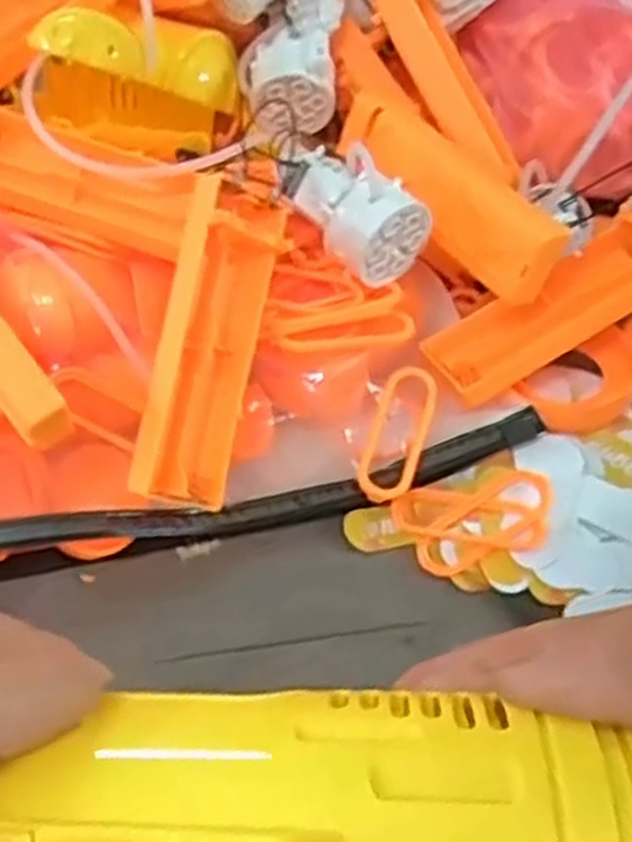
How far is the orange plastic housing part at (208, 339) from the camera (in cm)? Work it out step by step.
Edge pixels: (245, 195), (173, 501)
Real size ≈ 10.9 cm
Size in the image = √((245 - 173)² + (501 - 195)²) = 314 px
Focal length ≈ 920 px
Distance from the camera = focal length · real size / size in the image = 920 · 10.9 / 314 = 31.9 cm
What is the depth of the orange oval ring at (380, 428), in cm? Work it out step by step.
Edge pixels: (418, 367), (375, 503)
Real size ≈ 5.4 cm
Size in the image = √((418 - 375)² + (503 - 367)²) = 143 px
Distance from the camera = focal length · real size / size in the image = 920 · 5.4 / 143 = 34.7 cm
